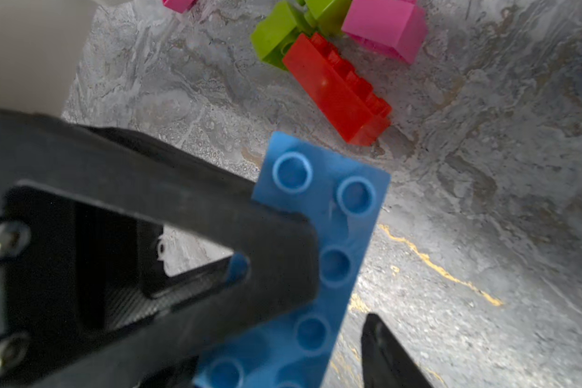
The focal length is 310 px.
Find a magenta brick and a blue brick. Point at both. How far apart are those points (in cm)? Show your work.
Magenta brick: at (384, 22), depth ≈ 14.9 cm
Blue brick: at (266, 369), depth ≈ 7.5 cm
Difference across the image ≈ 11.9 cm
Depth difference = 14.9 − 7.5 = 7.4 cm
Distance = √(difference across the image² + depth difference²) = √(11.9² + 7.4²) = 14.0 cm
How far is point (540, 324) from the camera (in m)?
0.136
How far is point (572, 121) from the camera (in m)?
0.132
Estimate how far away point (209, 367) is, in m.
0.075
